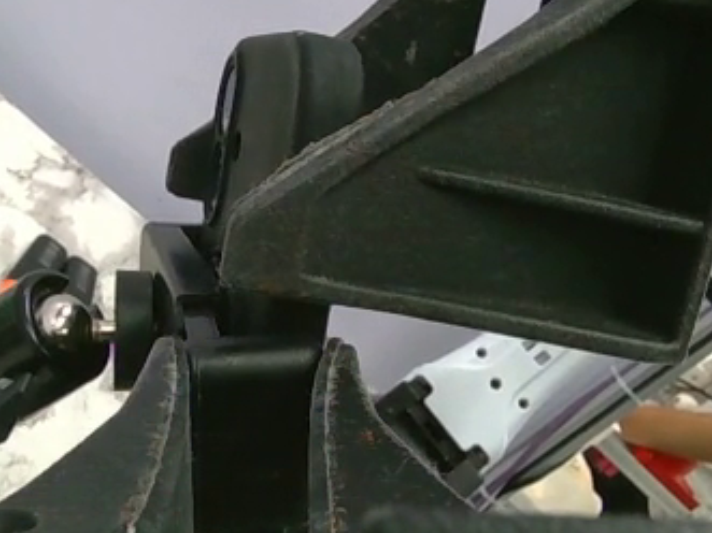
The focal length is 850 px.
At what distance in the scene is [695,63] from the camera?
14.7 cm

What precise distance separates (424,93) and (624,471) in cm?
139.5

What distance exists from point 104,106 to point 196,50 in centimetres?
9.3

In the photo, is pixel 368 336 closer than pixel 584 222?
No

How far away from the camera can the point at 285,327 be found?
0.492 ft

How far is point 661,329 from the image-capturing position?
149 millimetres

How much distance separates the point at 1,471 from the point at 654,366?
563 millimetres

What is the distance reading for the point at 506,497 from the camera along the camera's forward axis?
835 millimetres

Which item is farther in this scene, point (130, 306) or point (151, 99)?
point (151, 99)

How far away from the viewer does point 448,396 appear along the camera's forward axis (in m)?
0.45

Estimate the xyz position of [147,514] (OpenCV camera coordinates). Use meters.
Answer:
(-0.019, 0.022, 0.075)

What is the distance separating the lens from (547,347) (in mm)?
469

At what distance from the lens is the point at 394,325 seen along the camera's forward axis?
0.80 meters

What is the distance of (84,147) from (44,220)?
0.14 meters

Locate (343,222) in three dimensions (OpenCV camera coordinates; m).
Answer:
(-0.002, -0.007, 0.138)

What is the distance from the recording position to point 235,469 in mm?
114

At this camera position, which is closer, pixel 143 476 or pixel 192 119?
pixel 143 476

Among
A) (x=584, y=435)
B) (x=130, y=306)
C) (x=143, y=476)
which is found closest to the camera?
(x=143, y=476)

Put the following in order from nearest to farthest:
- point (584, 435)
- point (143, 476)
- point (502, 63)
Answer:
point (143, 476)
point (502, 63)
point (584, 435)

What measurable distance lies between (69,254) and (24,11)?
22.2cm

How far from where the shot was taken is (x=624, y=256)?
0.15 meters

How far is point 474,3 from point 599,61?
3.54 inches

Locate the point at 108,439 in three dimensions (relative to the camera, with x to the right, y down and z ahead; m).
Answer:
(-0.028, 0.020, 0.095)
